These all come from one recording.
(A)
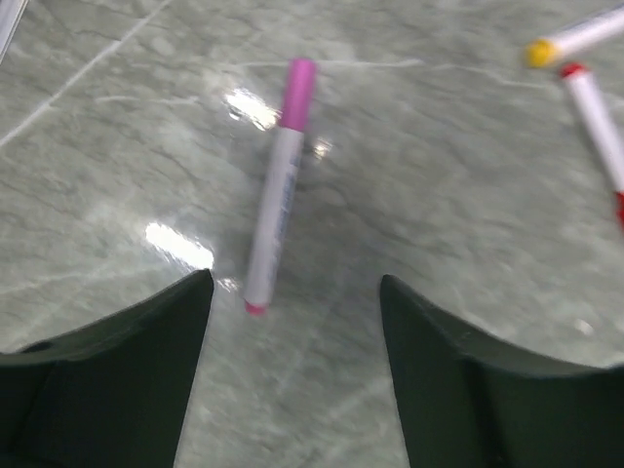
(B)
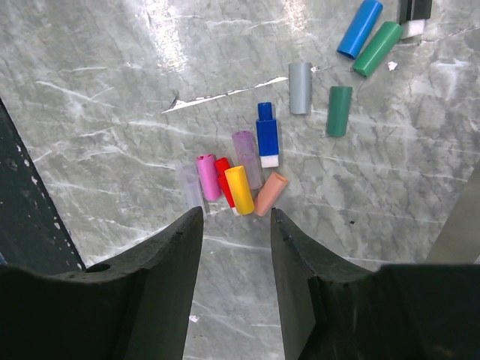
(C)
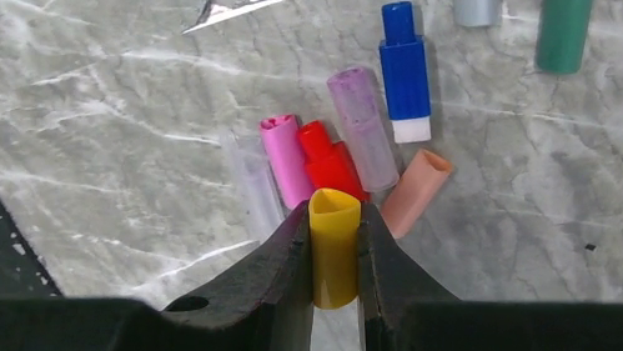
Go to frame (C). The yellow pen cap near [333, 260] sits 0.030 m from the gripper's fingertips.
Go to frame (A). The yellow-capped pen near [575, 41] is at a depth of 0.175 m.
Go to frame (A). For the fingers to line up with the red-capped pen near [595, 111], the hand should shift 0.145 m to the right.
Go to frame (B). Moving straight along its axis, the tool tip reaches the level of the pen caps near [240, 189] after 0.035 m.
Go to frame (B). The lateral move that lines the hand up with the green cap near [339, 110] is 0.063 m to the right.
